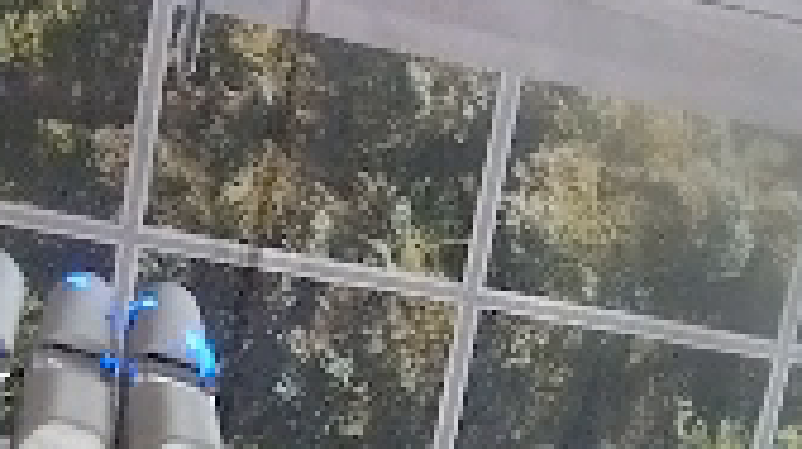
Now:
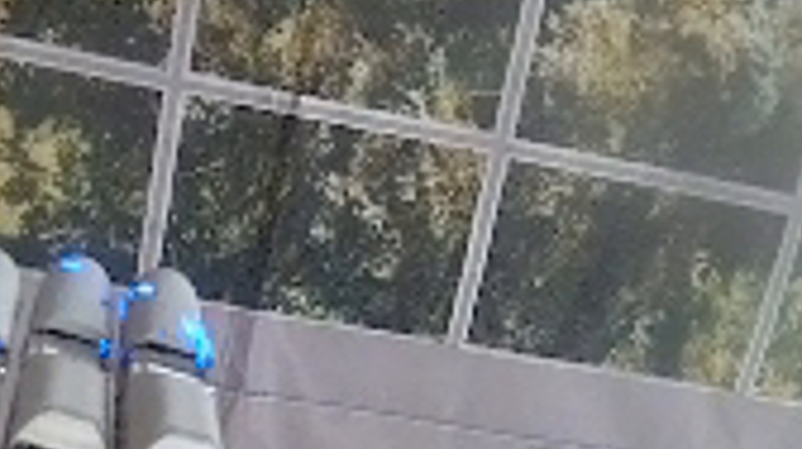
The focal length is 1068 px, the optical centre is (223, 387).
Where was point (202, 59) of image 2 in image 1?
[157, 212]
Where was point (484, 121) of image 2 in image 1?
[453, 271]
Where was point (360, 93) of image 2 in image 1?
[323, 244]
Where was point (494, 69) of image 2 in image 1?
[460, 217]
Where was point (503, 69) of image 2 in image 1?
[470, 217]
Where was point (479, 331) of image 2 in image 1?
out of view
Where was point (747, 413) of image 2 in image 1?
out of view
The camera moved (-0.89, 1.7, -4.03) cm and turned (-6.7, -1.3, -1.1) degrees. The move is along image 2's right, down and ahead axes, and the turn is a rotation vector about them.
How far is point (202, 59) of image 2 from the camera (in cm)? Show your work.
In image 1: (157, 212)
Lens distortion: small, but non-square pixels can throw off triangulation
Depth by eye ~ 61.4 cm
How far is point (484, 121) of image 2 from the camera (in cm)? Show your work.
In image 1: (453, 271)
Lens distortion: small, but non-square pixels can throw off triangulation
Depth by eye ~ 63.6 cm
